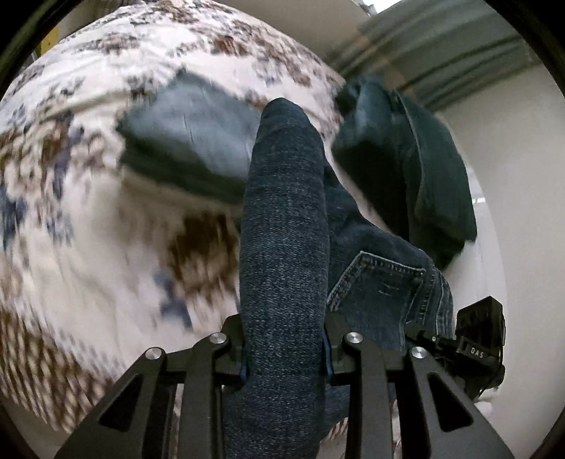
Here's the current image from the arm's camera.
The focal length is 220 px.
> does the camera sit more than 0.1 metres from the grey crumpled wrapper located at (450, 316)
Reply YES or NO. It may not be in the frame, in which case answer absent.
absent
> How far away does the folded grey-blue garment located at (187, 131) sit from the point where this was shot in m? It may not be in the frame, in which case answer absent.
0.254
